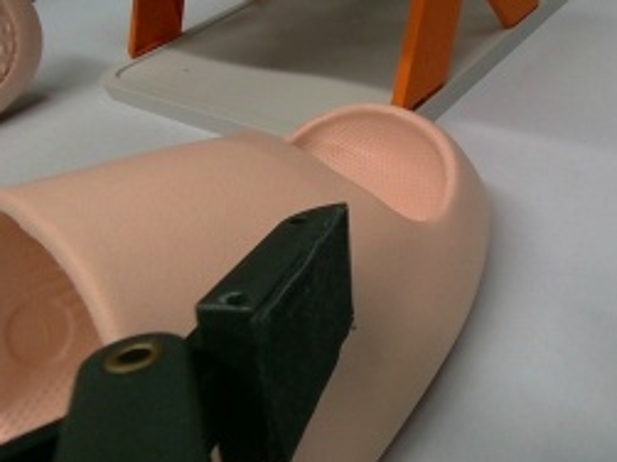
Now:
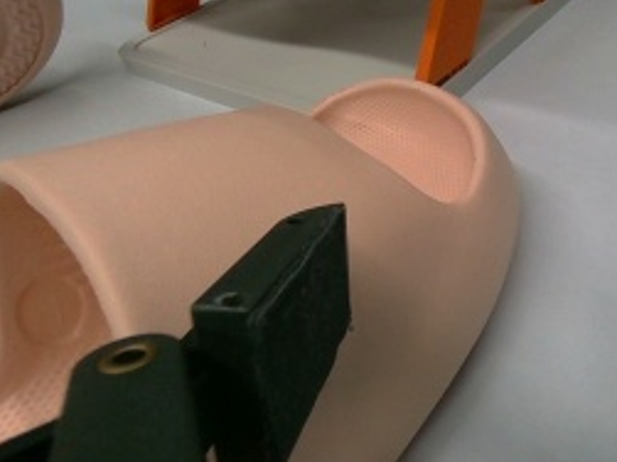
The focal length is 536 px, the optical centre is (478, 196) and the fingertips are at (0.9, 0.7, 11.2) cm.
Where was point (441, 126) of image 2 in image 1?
[415, 148]
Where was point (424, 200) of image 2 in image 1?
[398, 219]
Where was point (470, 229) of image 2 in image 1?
[443, 246]
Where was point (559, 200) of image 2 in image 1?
[530, 216]
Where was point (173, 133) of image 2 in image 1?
[158, 160]
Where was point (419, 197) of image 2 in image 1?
[393, 217]
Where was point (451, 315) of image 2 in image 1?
[425, 326]
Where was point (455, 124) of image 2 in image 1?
[429, 146]
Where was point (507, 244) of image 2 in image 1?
[478, 259]
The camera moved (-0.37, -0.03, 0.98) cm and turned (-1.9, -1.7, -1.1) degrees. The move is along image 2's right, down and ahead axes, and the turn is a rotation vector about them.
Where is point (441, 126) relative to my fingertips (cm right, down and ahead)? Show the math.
Match in image 1: (415, 148)
Lens distortion: small
Without the rotation = (415, 148) rotated by (1.9, 1.7, 1.1) degrees = (432, 129)
Parallax in x = 432 − 441 = -9 px, too small to triangulate
Estimated depth ≈ 18.7 cm
Right of the camera = (x − centre x) × depth / focal length = (441 − 478) × 18.7 / 536 = -1.3 cm
Down from the camera = (y − centre y) × depth / focal length = (126 − 196) × 18.7 / 536 = -2.4 cm
From the fingertips = (right, down, depth) − fingertips = (-1.3, -2.4, 18.7) − (0.9, 0.7, 11.2) = (-2.2, -3.1, 7.5) cm
Between the fingers? no
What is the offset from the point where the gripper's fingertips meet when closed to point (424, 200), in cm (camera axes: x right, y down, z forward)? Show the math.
Match in image 1: (398, 219)
Lens distortion: small
Without the rotation = (398, 219) rotated by (1.9, 1.7, 1.1) degrees = (414, 200)
Parallax in x = 414 − 424 = -10 px
Pixels from centre = 414 − 478 = -64 px
Depth = (focal length × move right − pixels from centre × move ahead) / parallax = (536 × (-0.37) − (-64) × 0.98) / (-10) = (-198.32 − (-62.72)) / (-10) = -135.6 / (-10) = 13.6 cm
Right of the camera = (x − centre x) × depth / focal length = (424 − 478) × 13.6 / 536 = -1.4 cm
Down from the camera = (y − centre y) × depth / focal length = (200 − 196) × 13.6 / 536 = 0.1 cm
From the fingertips = (right, down, depth) − fingertips = (-1.4, 0.1, 13.6) − (0.9, 0.7, 11.2) = (-2.3, -0.6, 2.4) cm
Between the fingers? no
